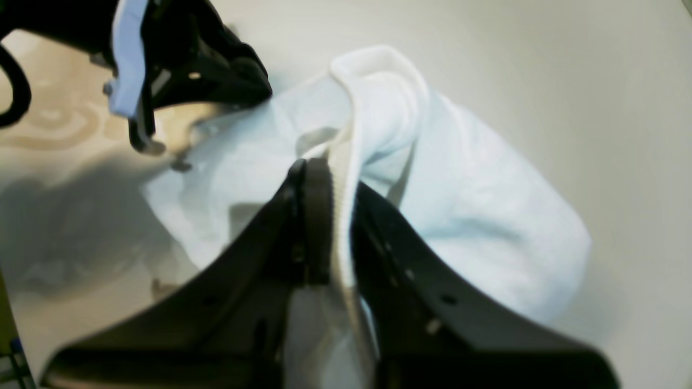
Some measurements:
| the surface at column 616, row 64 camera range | 26 cm |
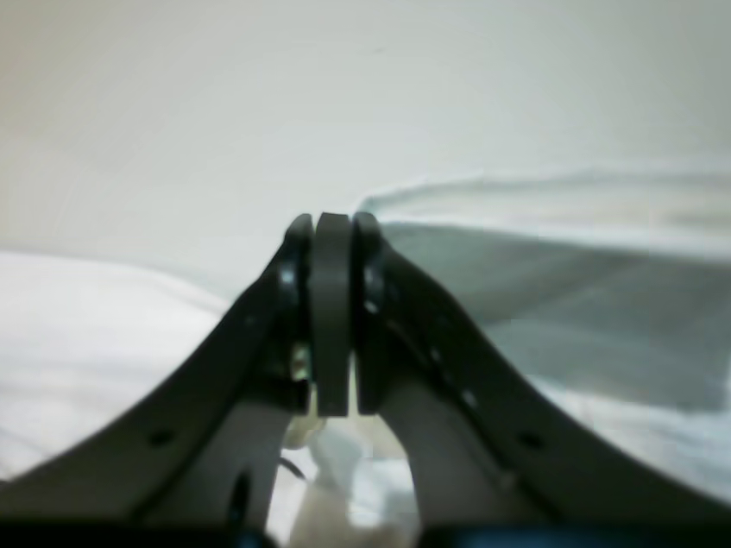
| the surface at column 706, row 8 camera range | 24 cm |
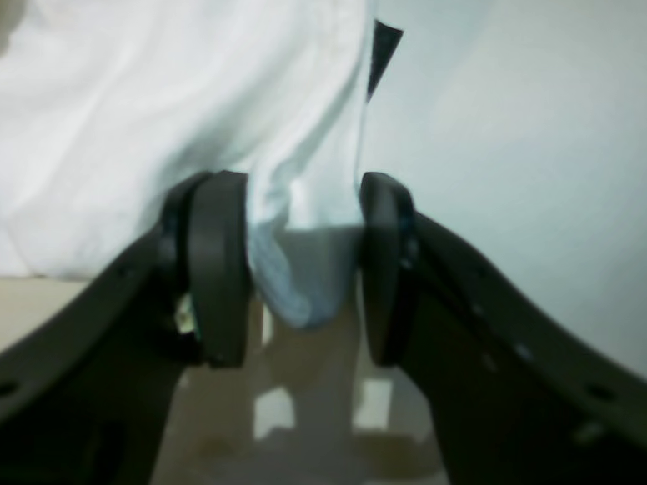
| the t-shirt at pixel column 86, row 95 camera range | 11 cm |
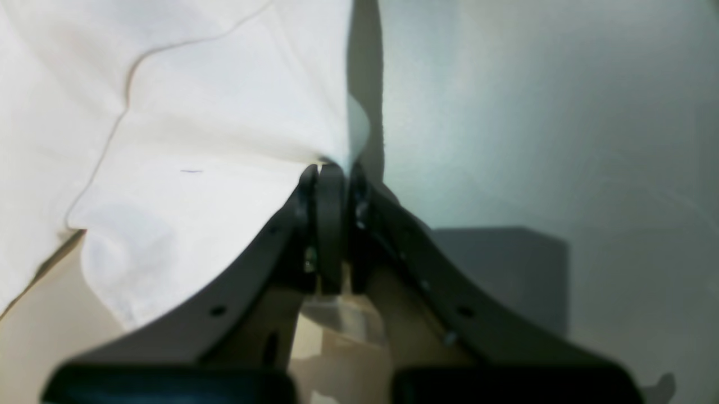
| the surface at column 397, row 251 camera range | 8 cm |
